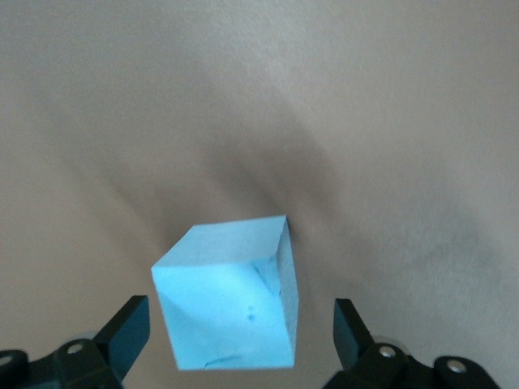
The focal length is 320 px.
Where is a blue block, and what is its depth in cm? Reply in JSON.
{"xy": [225, 285], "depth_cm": 14.3}
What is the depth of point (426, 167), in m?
0.176
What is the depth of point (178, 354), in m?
0.157
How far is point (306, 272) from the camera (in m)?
0.204
